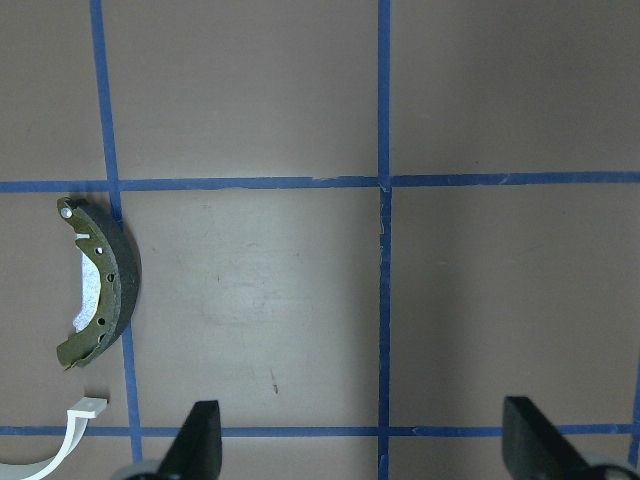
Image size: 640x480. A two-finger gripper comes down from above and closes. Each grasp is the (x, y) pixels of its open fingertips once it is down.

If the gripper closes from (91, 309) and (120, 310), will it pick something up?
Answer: No

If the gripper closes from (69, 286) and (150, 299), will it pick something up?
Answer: Yes

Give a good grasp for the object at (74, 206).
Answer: [[74, 282], [147, 290]]

